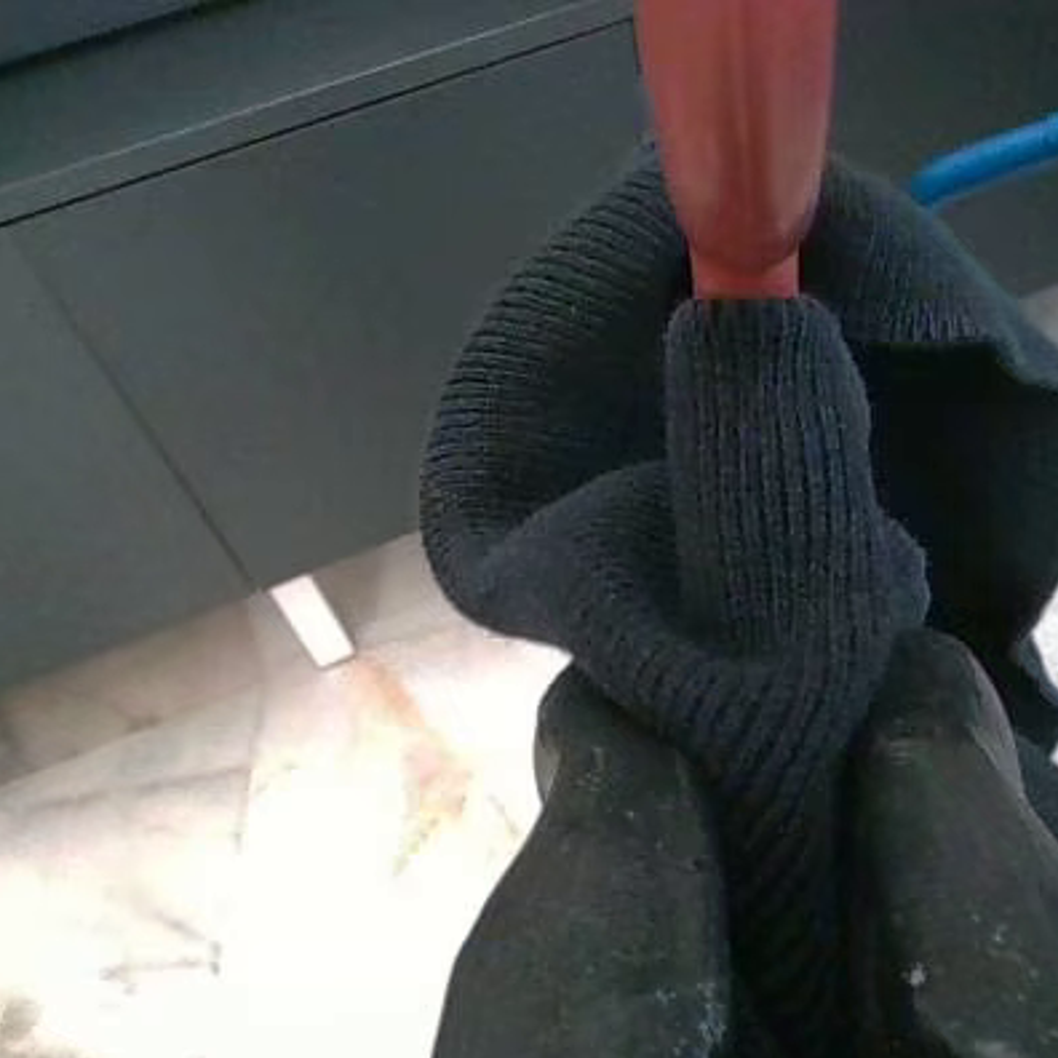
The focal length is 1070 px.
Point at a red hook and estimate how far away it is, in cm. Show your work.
Pixel: (736, 121)
Opposite edges: (661, 149), (826, 149)
Size in the image = 826 - 661 = 165 px
Actual size ≈ 1.0 cm
Depth = focal length · actual size / size in the image = 1070 · 1.0 / 165 = 6.5 cm
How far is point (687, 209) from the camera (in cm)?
7.0
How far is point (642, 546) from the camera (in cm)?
8.0
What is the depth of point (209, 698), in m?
0.992
